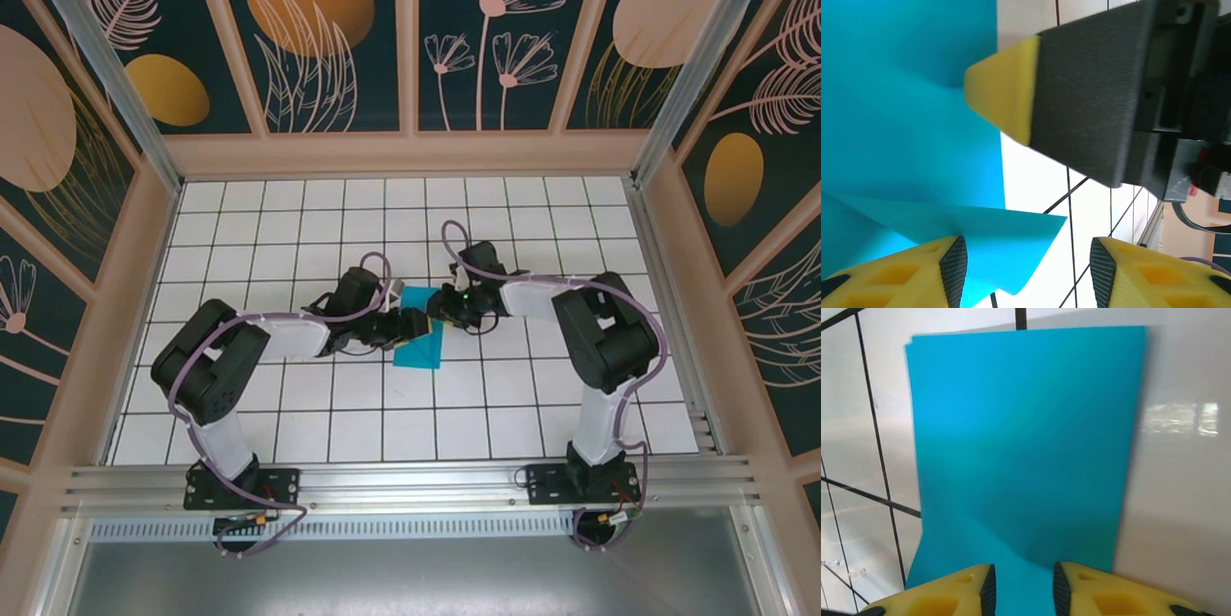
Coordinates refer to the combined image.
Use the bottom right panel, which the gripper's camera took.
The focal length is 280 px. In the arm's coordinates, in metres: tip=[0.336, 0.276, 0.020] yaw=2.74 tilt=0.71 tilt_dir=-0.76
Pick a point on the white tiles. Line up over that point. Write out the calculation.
White tiles: at (969, 313)
Going straight down, the gripper lands at: (1038, 567)
Gap right in the image ≈ -0.024 m
Gap up in the image ≈ 0.085 m
Image right, in the arm's axes = (cos(yaw), sin(yaw)) = (cos(2.74), sin(2.74)) = (-0.920, 0.391)
Image up, in the arm's axes = (-sin(yaw), cos(yaw)) = (-0.391, -0.920)
Move = gap right × image right + gap up × image up = -0.024 × (-0.920, 0.391) + 0.085 × (-0.391, -0.920) = (-0.011, -0.088) m
Goal = tip + move = (0.336, 0.276) + (-0.011, -0.088) = (0.325, 0.188) m
Distance to move = √((-0.011)² + (-0.088)²) = 0.089 m
Lined up before moving (within 0.02 m)? 0.089 ≥ 0.02, so no
